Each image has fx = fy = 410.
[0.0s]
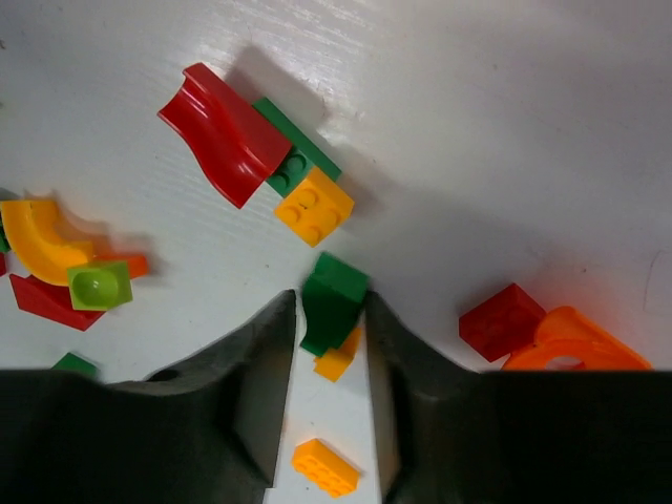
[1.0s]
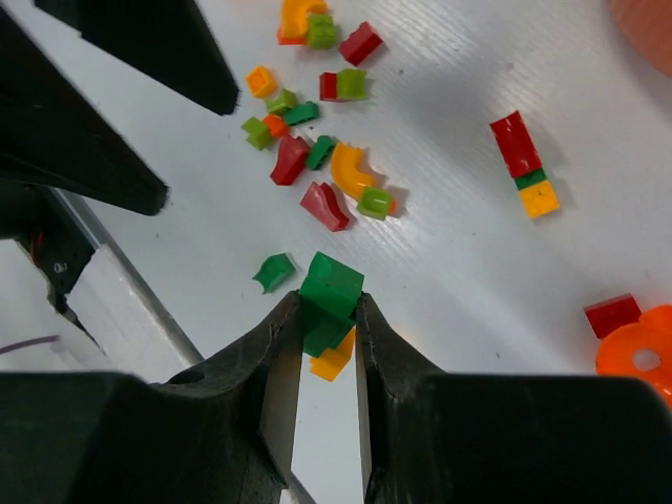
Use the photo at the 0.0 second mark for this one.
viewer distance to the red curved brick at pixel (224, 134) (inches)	4.1
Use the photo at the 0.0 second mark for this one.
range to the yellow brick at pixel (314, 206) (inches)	4.5
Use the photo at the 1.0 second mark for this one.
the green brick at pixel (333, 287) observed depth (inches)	5.2
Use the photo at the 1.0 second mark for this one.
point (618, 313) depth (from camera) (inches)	8.3
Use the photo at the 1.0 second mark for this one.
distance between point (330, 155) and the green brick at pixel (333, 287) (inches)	6.6
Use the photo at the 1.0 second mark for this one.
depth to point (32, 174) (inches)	4.4
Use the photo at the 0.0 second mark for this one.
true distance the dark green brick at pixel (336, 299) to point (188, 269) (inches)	2.6
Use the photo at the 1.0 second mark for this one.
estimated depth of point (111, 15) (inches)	5.4
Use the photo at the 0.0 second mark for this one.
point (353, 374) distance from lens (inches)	6.8
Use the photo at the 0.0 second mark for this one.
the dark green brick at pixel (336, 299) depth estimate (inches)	5.3
